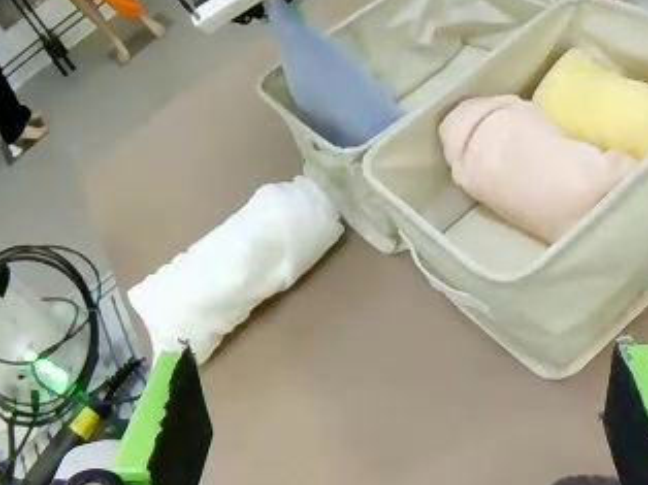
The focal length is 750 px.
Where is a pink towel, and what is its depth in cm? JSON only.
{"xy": [510, 157], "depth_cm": 64.5}
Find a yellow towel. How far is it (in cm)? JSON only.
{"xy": [607, 110], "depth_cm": 63.8}
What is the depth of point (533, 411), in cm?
55.5
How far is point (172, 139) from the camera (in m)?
1.083
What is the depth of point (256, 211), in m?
0.729
